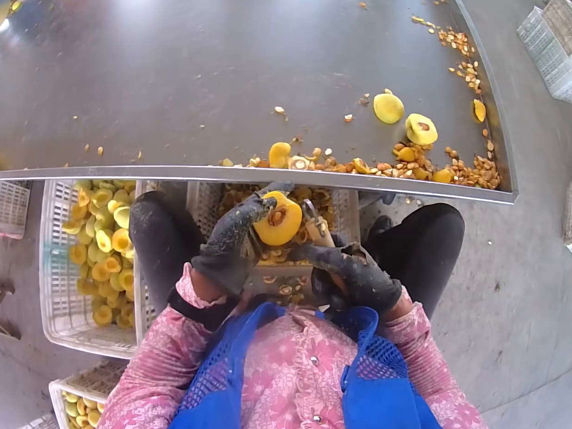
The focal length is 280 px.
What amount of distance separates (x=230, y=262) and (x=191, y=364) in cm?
14.5

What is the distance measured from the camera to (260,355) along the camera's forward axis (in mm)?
275

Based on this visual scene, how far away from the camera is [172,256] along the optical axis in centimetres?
41.0

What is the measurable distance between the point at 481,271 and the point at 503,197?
0.564 metres

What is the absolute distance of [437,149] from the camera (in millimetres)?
476

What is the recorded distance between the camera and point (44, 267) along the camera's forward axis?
55.8 cm

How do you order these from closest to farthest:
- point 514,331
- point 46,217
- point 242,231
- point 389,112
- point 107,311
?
point 242,231
point 389,112
point 46,217
point 107,311
point 514,331

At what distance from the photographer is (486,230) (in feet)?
2.769

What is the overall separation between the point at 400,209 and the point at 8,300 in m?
1.671

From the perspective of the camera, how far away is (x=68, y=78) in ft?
1.604

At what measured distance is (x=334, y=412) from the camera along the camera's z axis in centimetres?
20.1

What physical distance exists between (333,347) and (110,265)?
0.664 m

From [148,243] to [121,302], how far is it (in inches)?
19.51

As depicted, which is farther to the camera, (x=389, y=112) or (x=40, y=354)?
(x=40, y=354)

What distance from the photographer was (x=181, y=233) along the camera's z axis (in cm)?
43.0

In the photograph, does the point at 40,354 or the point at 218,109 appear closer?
the point at 218,109

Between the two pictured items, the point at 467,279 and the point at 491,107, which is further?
the point at 467,279

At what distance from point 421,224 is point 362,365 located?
281 mm

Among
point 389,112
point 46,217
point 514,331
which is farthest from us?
point 514,331

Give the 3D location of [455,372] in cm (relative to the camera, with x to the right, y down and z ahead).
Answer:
(62.6, 56.6, 77.2)

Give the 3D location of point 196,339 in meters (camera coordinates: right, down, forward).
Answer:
(-0.108, 0.155, 0.314)

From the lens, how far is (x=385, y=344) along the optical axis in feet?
0.925

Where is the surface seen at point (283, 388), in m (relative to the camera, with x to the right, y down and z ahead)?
(0.001, 0.158, 0.223)
